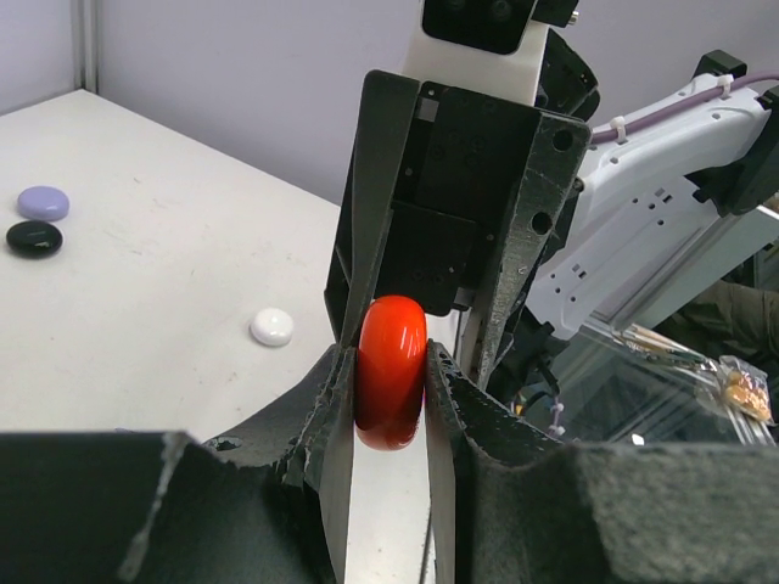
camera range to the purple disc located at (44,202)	545 mm
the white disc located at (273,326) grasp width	50 mm
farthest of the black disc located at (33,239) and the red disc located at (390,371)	the black disc
